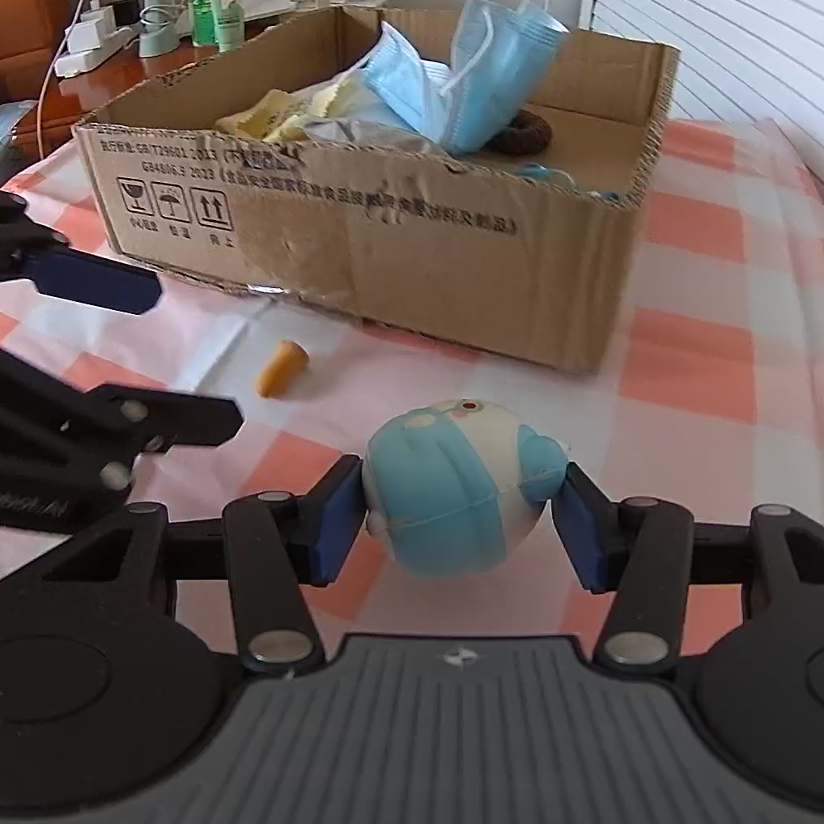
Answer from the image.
Grasp planning: width of the round blue plush toy in centimeters? A rough figure will do. Tell me briefly.
Answer:
Probably around 4 cm.
How far off is the round blue plush toy near <460, 480> from the cardboard box near <473, 254> in centimeters? A rough figure will do. Tell me briefly.
Answer:
Around 9 cm.
which is deeper the cardboard box or the round blue plush toy
Tell me briefly.
Answer:
Probably the cardboard box.
